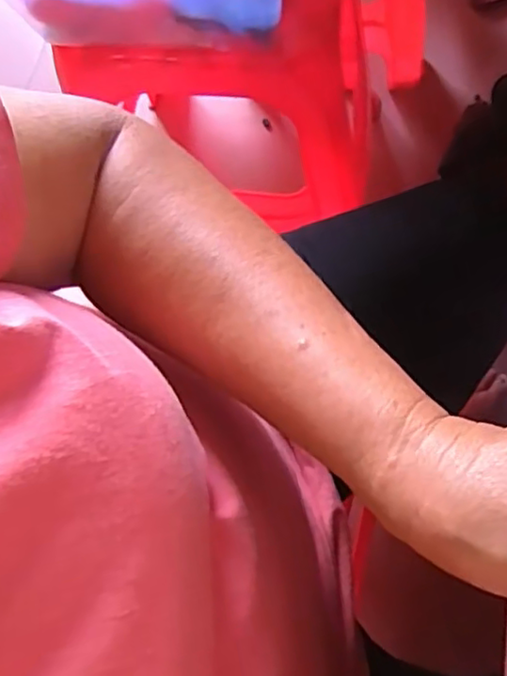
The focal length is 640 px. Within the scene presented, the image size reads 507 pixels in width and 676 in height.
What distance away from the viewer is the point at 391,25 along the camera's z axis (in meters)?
1.016

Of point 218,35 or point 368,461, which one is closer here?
point 368,461

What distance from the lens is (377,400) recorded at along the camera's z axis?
8.75 inches

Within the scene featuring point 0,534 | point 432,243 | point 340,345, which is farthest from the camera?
point 432,243

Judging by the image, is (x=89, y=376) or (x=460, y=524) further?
(x=89, y=376)

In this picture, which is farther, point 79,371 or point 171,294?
point 171,294

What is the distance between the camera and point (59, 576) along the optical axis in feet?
0.633

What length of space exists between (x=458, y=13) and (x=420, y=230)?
921mm

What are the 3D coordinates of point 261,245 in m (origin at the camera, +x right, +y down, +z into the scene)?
(0.005, -0.040, 0.274)

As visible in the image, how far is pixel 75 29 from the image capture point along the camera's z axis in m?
0.648

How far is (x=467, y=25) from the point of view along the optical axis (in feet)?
3.891

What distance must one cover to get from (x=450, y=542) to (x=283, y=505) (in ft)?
0.496

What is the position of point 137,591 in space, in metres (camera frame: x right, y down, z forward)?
(-0.032, 0.074, 0.203)

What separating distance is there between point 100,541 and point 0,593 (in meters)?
0.027

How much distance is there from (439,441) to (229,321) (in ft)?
0.316

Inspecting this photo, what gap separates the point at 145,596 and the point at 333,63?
0.606 m

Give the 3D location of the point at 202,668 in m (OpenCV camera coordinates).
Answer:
(-0.014, 0.107, 0.225)

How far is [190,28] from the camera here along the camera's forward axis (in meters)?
0.626

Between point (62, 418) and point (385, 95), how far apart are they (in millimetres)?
1093

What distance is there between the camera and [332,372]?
0.762 ft

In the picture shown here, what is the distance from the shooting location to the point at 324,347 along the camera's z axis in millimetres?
238

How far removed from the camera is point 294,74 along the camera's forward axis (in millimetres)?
678

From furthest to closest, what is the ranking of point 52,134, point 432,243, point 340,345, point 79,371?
point 432,243 > point 52,134 > point 340,345 > point 79,371
